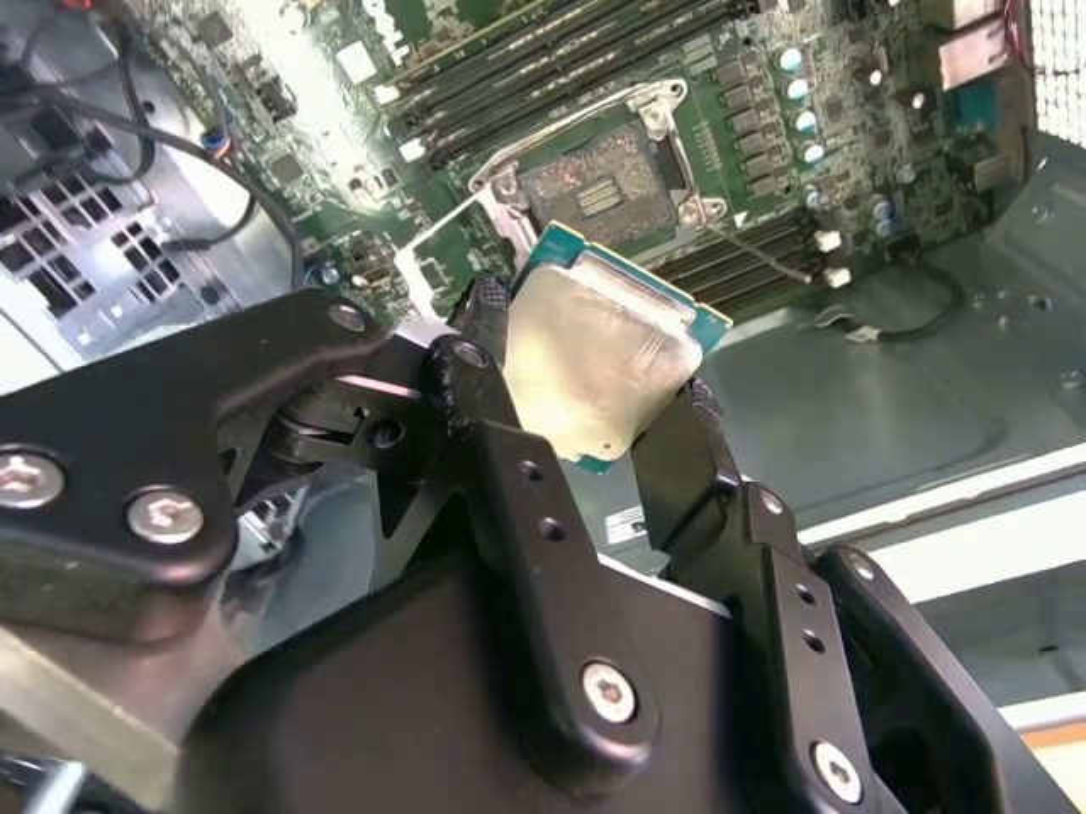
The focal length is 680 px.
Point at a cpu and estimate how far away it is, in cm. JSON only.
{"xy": [598, 356], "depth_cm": 14.4}
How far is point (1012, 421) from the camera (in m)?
0.229
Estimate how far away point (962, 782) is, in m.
0.082
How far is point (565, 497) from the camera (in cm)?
8.6
